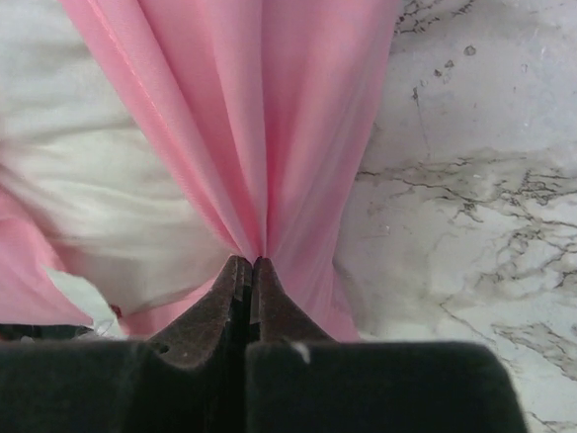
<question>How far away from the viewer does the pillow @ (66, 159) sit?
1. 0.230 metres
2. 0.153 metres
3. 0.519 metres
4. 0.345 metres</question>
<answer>2. 0.153 metres</answer>
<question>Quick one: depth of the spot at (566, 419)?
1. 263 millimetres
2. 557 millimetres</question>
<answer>1. 263 millimetres</answer>
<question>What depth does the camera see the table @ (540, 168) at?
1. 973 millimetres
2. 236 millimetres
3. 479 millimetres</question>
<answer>2. 236 millimetres</answer>
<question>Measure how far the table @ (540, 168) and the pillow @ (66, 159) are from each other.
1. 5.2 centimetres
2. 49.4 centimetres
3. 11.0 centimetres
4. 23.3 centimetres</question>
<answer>4. 23.3 centimetres</answer>
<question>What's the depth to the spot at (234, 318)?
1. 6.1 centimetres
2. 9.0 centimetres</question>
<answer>2. 9.0 centimetres</answer>
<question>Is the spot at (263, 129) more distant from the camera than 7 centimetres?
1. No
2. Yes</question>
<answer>2. Yes</answer>
